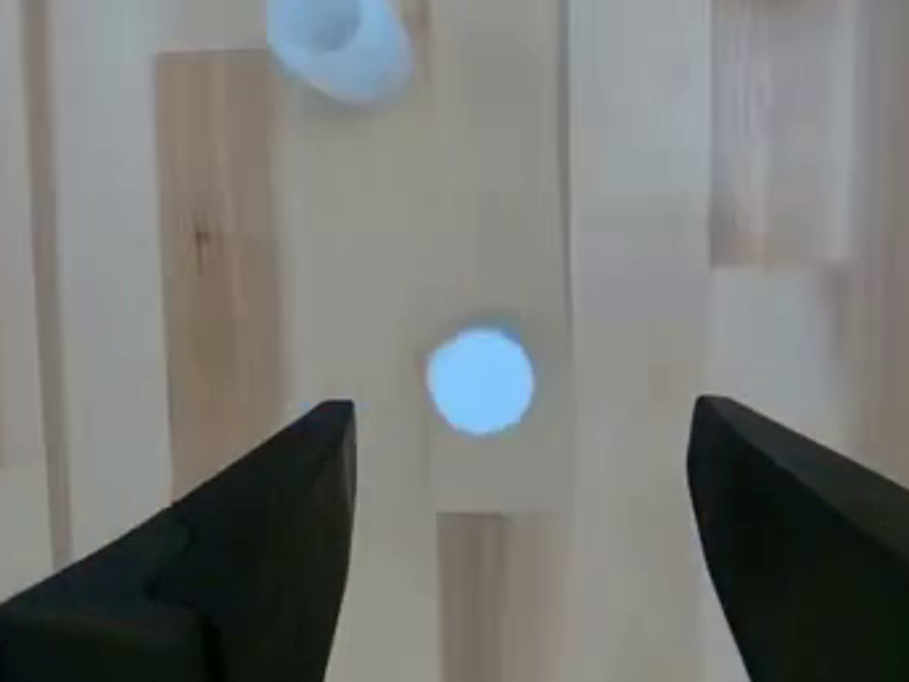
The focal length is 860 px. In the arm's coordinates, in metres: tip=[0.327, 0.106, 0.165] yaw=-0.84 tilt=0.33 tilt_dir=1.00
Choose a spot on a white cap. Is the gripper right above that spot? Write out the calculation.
White cap: pixel (479, 374)
Spot straight below the gripper: (526, 348)
Offset right in the picture ≈ -0.012 m
Offset up in the picture ≈ -0.006 m
Picture right, in the arm's axes = (cos(yaw), sin(yaw)) = (cos(-0.84), sin(-0.84)) = (0.667, -0.745)
Picture up, in the arm's axes = (-sin(yaw), cos(yaw)) = (0.745, 0.667)
Move = offset right × picture right + offset up × picture up = -0.012 × (0.667, -0.745) + (-0.006) × (0.745, 0.667) = (-0.012, 0.005) m
New position = tip + move = (0.327, 0.106) + (-0.012, 0.005) = (0.315, 0.111) m
Distance to move = √((-0.012)² + 0.005²) = 0.013 m
Lined up (within 0.02 m)? 0.013 < 0.02, so yes
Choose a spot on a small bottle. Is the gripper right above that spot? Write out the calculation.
Small bottle: pixel (334, 22)
Spot straight below the gripper: (526, 348)
Offset right in the picture ≈ -0.049 m
Offset up in the picture ≈ 0.082 m
Picture right, in the arm's axes = (cos(yaw), sin(yaw)) = (cos(-0.84), sin(-0.84)) = (0.667, -0.745)
Picture up, in the arm's axes = (-sin(yaw), cos(yaw)) = (0.745, 0.667)
Move = offset right × picture right + offset up × picture up = -0.049 × (0.667, -0.745) + 0.082 × (0.745, 0.667) = (0.028, 0.091) m
New position = tip + move = (0.327, 0.106) + (0.028, 0.091) = (0.355, 0.197) m
Distance to move = √(0.028² + 0.091²) = 0.095 m
Lined up (within 0.02 m)? 0.095 ≥ 0.02, so no
